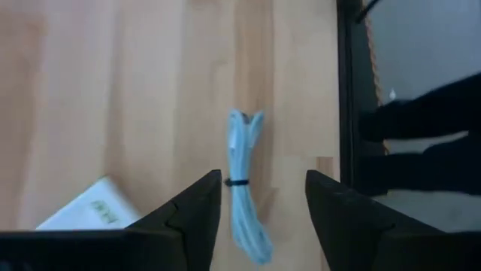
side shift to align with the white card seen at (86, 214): 10.7 cm to the left.
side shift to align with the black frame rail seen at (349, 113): 8.6 cm to the right.
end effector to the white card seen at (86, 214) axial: 2.6 cm.
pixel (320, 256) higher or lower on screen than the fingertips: Lower.
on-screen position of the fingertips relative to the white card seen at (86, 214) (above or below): Above.
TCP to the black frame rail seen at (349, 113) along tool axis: 11.6 cm.
